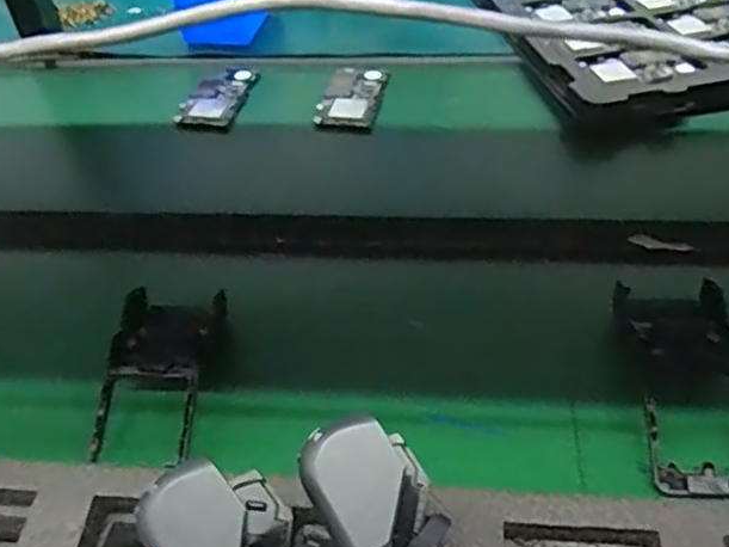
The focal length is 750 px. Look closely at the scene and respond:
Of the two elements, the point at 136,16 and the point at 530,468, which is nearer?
the point at 530,468

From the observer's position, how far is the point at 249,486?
0.339 meters

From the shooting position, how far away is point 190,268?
0.699 meters

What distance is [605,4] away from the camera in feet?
3.239

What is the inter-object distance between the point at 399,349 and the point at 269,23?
57.3 cm

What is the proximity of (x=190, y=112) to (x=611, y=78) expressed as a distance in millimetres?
477

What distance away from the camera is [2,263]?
2.355ft

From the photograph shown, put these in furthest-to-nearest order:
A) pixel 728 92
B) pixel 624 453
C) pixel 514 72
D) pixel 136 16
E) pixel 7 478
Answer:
pixel 136 16, pixel 514 72, pixel 728 92, pixel 624 453, pixel 7 478

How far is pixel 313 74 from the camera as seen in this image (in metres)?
0.921

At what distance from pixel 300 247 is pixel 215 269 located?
81 mm

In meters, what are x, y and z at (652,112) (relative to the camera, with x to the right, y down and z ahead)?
(0.308, -0.171, 0.810)

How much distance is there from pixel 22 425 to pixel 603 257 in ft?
1.669

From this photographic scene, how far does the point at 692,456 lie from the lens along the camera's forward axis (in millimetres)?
518

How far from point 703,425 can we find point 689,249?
7.13 inches

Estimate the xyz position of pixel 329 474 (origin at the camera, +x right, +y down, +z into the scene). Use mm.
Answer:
(-13, 78, 286)

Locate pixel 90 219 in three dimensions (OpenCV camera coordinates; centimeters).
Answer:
(-27.5, -5.4, 75.4)

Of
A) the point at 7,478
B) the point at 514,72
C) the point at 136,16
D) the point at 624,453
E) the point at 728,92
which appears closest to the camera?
the point at 7,478

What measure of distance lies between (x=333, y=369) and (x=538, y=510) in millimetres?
317

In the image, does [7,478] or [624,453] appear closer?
[7,478]

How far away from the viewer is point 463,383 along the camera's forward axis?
0.680 m

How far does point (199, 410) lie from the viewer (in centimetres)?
55.0

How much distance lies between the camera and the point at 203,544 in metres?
0.266

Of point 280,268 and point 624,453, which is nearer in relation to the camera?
point 624,453
